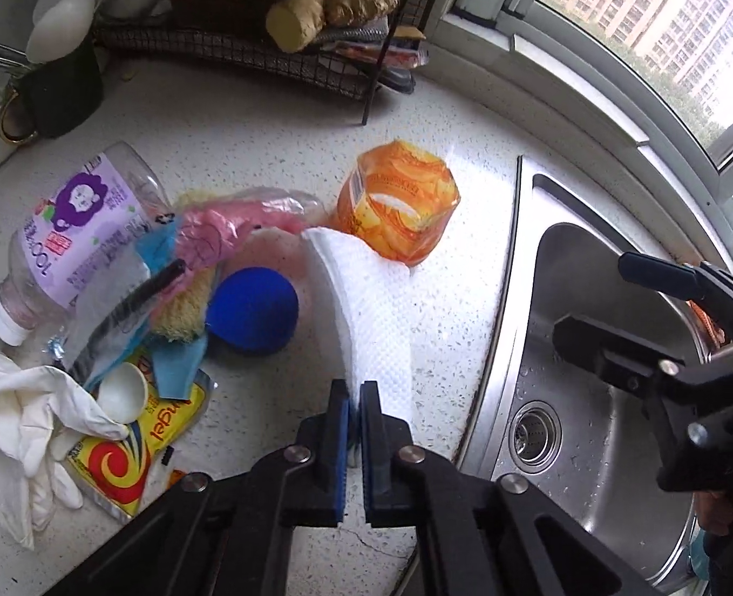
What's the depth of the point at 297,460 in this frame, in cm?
7.3

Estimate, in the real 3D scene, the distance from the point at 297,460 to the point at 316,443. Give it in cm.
1.1

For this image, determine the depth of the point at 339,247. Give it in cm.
12.4

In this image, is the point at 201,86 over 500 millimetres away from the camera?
No

